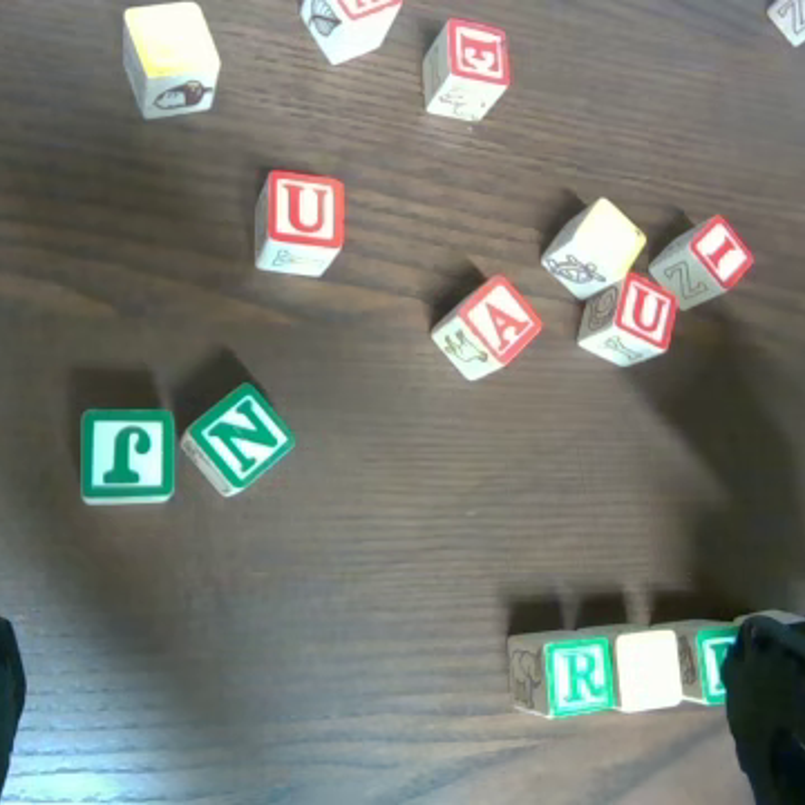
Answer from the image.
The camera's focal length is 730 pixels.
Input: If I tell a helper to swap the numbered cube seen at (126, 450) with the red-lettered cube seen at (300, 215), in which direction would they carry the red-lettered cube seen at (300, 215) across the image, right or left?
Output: Left.
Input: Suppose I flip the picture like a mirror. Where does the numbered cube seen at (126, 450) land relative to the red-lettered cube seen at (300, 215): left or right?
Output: Right.
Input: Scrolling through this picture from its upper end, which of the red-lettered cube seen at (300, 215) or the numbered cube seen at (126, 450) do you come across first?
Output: The red-lettered cube.
